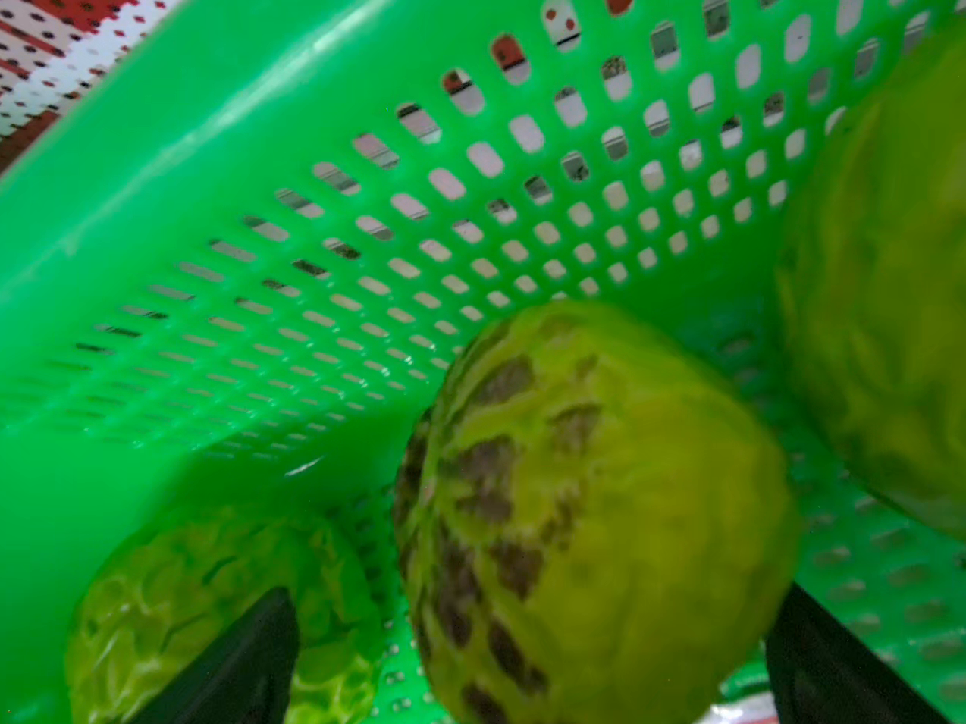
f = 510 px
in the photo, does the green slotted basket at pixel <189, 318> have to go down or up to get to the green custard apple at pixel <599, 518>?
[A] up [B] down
B
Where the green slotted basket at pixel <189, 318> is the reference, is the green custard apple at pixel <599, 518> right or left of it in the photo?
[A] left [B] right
B
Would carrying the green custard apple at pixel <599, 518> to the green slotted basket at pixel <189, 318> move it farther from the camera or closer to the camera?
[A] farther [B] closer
A
